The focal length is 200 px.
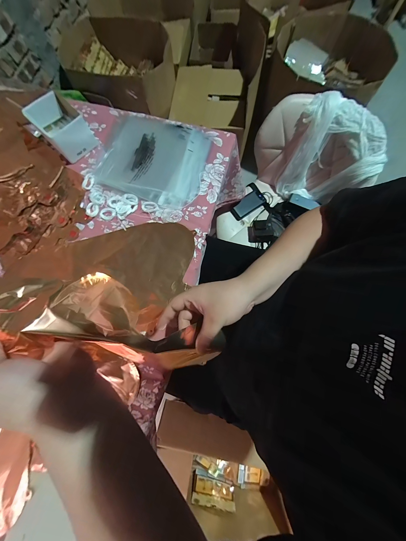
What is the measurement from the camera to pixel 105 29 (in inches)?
41.18

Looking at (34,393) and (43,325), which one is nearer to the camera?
(34,393)

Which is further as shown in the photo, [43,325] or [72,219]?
[72,219]

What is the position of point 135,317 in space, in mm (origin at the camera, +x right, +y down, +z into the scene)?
(-111, 78, 326)

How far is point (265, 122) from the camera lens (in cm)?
67.7

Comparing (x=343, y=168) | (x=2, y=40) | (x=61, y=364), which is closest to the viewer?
(x=61, y=364)

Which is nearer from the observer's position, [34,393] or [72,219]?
[34,393]

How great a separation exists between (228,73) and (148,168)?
1023 millimetres

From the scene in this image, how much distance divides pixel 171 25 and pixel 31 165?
4.046 feet

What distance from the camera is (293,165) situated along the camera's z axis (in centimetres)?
74.3

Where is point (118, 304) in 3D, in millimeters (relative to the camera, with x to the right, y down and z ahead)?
(-132, 53, 311)

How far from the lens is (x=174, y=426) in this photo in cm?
80.5

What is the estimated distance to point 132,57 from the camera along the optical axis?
3.764 ft

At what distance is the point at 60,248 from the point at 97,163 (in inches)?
9.68

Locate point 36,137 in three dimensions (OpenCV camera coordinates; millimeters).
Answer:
(-459, -367, 545)

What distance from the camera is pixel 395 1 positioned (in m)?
1.20

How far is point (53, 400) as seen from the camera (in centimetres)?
18.6

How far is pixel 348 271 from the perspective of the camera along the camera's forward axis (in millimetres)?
250

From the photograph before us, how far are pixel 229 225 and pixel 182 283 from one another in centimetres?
47.2

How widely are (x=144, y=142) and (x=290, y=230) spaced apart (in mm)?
433

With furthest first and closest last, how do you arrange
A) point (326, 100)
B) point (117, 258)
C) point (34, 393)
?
1. point (326, 100)
2. point (117, 258)
3. point (34, 393)

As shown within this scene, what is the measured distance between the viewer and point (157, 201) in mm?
480

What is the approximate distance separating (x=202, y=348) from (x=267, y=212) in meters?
0.71
